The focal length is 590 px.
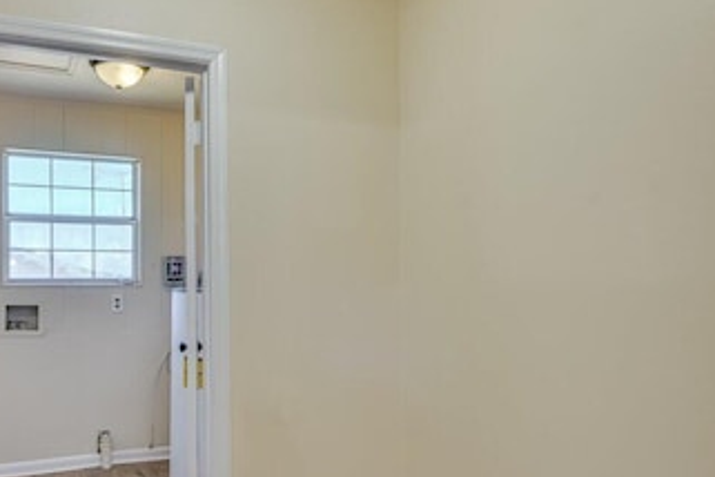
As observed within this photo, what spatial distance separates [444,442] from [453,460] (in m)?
0.07

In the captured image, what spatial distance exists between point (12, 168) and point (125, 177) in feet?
2.53

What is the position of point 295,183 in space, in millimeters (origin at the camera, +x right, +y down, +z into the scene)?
(-266, -210, 2374)

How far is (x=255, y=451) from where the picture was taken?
7.20ft

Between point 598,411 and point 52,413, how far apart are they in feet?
10.7

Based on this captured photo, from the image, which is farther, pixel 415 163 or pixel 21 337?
pixel 21 337

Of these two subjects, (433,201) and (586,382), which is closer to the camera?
(586,382)

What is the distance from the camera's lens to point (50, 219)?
3749 mm

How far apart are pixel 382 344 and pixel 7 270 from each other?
2591 millimetres

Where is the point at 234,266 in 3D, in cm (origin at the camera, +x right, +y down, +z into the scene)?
(-48, 11, 221)

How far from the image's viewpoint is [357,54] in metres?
2.60

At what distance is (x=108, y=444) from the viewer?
3.68m

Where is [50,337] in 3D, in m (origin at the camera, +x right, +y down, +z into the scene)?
(-2.07, 0.66, 3.62)

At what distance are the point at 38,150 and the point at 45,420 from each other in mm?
1821

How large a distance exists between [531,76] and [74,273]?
3085 millimetres

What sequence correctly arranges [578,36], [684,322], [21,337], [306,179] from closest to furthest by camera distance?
[684,322]
[578,36]
[306,179]
[21,337]

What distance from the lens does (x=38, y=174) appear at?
3735 millimetres

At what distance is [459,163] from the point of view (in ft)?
7.82

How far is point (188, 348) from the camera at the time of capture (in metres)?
2.25

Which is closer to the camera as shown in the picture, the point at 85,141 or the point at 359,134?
the point at 359,134

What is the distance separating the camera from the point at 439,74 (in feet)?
8.22

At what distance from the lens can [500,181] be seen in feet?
7.29

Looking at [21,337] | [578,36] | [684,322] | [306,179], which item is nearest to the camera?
[684,322]
